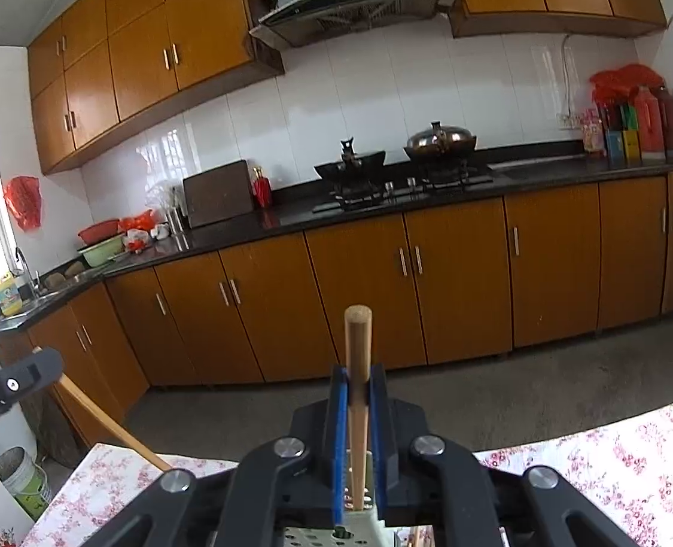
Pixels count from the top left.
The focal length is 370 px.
[request] Depth check: which is nearer the camera, the point at (494,124) or the point at (358,235)?
[reply] The point at (358,235).
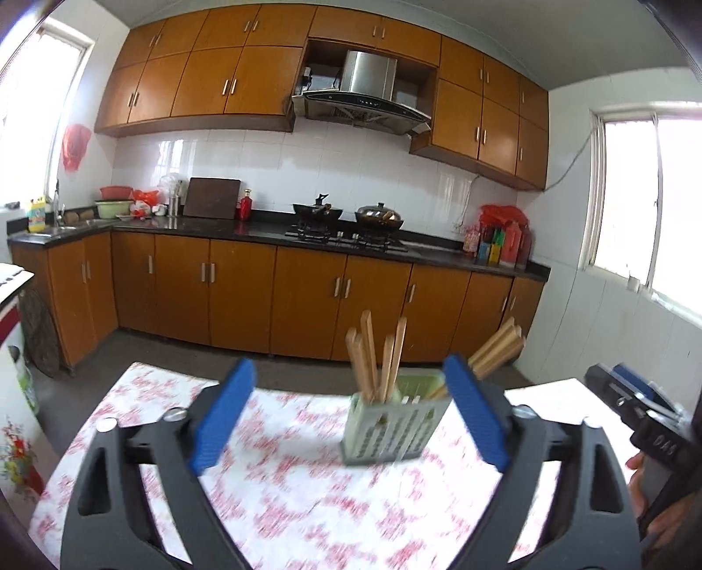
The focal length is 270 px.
[request] Depth check: which is nearer the camera, the point at (509,378) or the point at (126,295)?
[reply] The point at (126,295).
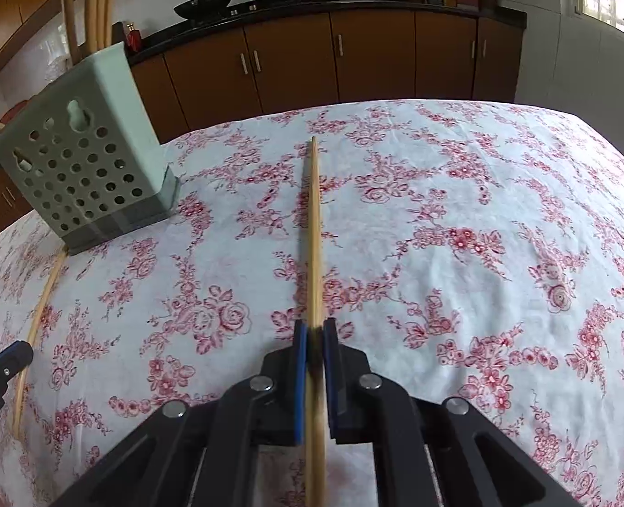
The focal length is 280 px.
[request] Depth check: which is nearer the camera, the point at (245,247) or the point at (237,376)?
[reply] The point at (237,376).
